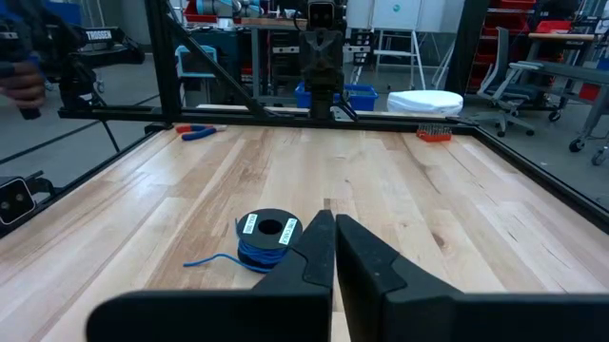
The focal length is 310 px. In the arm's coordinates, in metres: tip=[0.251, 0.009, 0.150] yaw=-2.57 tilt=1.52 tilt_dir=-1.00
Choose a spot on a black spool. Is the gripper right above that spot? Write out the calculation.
Black spool: pixel (267, 233)
Spot straight below the gripper: below the image
Offset right in the image ≈ -0.049 m
Offset up in the image ≈ 0.183 m
Image right, in the arm's axes = (cos(yaw), sin(yaw)) = (cos(-2.57), sin(-2.57)) = (-0.841, -0.541)
Image up, in the arm's axes = (-sin(yaw), cos(yaw)) = (0.541, -0.841)
Move = offset right · image right + offset up · image up = -0.049 · (-0.841, -0.541) + 0.183 · (0.541, -0.841) = (0.140, -0.127) m
New position = tip + move = (0.251, 0.009) + (0.140, -0.127) = (0.391, -0.118) m
Distance to move = √(0.140² + (-0.127)²) = 0.189 m
Lined up (within 0.02 m)? 0.189 ≥ 0.02, so no
